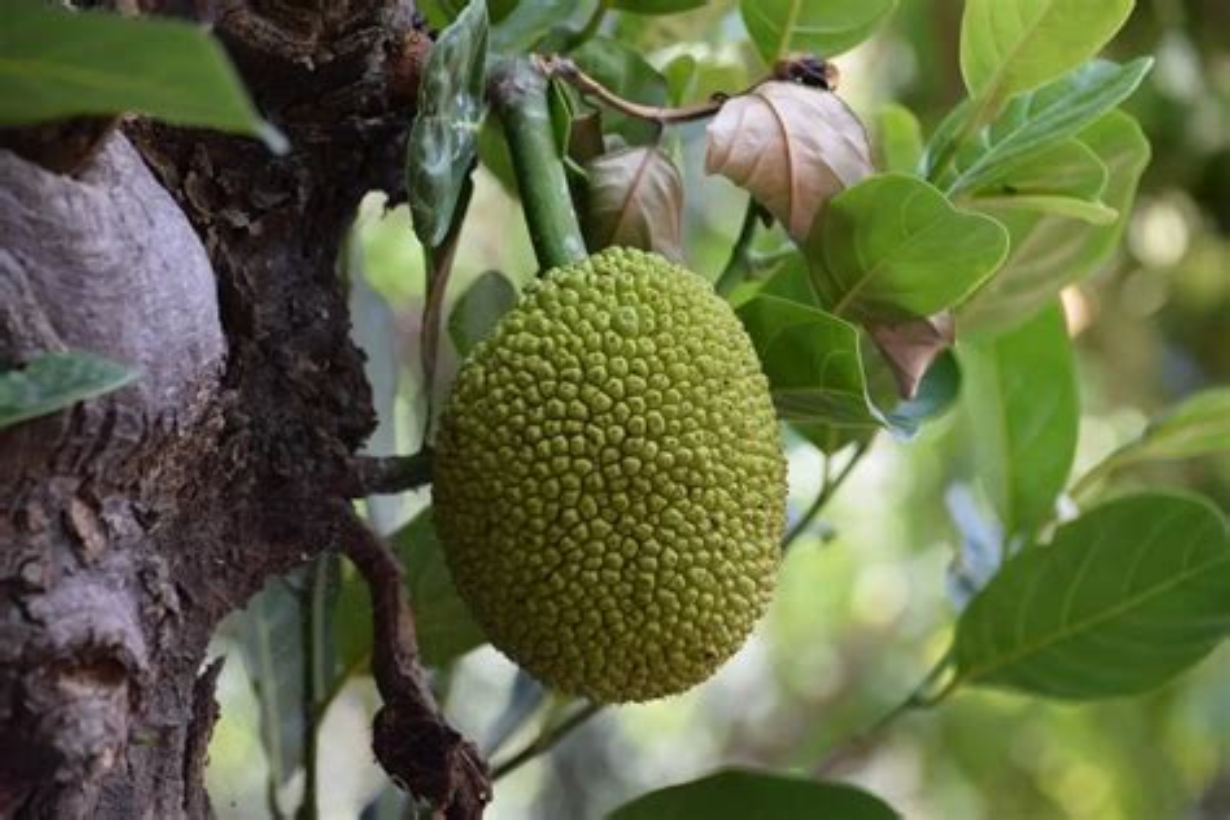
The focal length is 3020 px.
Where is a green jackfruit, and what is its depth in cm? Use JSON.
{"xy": [616, 478], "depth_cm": 137.5}
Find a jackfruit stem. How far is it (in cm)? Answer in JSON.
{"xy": [535, 162], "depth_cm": 145.1}
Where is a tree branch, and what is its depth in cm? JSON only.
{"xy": [385, 476], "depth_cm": 145.6}
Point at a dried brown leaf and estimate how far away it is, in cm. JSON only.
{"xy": [790, 149], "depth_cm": 144.2}
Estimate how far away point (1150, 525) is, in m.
1.760
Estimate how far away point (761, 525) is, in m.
1.414
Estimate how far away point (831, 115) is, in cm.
146.8
